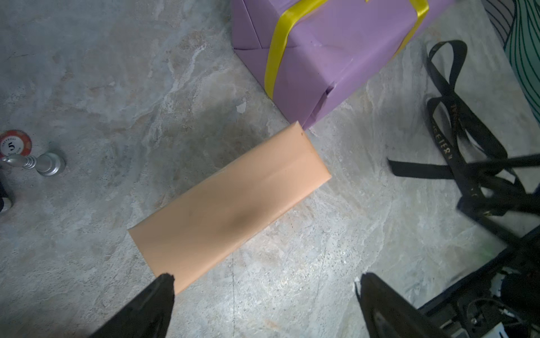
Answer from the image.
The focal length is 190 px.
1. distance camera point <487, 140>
Roughly 13 in
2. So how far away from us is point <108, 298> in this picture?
Roughly 10 in
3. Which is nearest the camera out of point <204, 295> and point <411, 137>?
Point <204, 295>
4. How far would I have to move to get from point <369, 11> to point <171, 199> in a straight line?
Roughly 12 in
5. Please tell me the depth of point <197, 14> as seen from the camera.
Roughly 12 in
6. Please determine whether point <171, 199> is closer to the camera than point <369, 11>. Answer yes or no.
No
